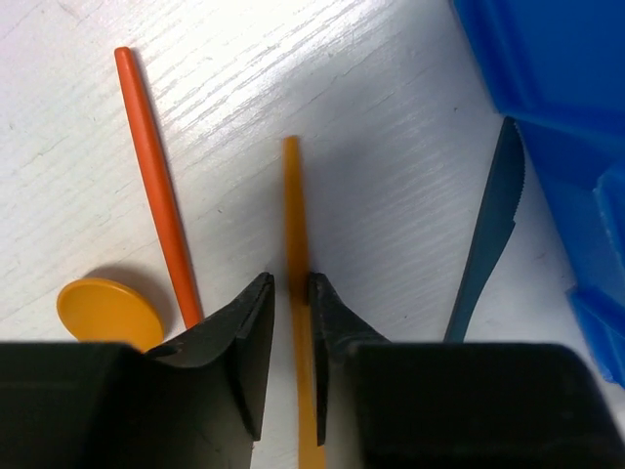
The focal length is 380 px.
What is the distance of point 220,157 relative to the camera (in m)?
0.132

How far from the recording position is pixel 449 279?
15.1cm

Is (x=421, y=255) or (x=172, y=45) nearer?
(x=172, y=45)

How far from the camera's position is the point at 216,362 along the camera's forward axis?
0.063 metres

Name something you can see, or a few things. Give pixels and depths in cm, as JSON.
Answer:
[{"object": "dark blue knife", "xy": [493, 225], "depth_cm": 14.1}, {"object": "orange utensil", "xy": [291, 195], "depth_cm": 13.7}, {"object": "orange spoon bowl", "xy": [107, 311], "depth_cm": 14.2}, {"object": "red-orange stick", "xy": [156, 195], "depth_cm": 13.4}]

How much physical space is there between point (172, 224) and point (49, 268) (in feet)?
0.182

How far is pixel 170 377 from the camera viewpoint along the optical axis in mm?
45

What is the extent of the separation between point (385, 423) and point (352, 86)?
0.113 m

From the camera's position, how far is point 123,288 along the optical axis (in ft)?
0.442

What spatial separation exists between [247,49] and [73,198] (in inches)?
3.21

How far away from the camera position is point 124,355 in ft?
0.126

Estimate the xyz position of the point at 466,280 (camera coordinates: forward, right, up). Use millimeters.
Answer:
(150, 63, -17)

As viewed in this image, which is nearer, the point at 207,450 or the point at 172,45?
the point at 207,450

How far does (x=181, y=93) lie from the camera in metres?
0.124

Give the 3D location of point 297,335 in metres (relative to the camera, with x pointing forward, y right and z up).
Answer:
(0.159, -0.003, -0.040)

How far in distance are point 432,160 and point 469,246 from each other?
1.48 inches

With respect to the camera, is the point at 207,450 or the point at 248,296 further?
the point at 248,296

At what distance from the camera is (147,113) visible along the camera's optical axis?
4.86 inches
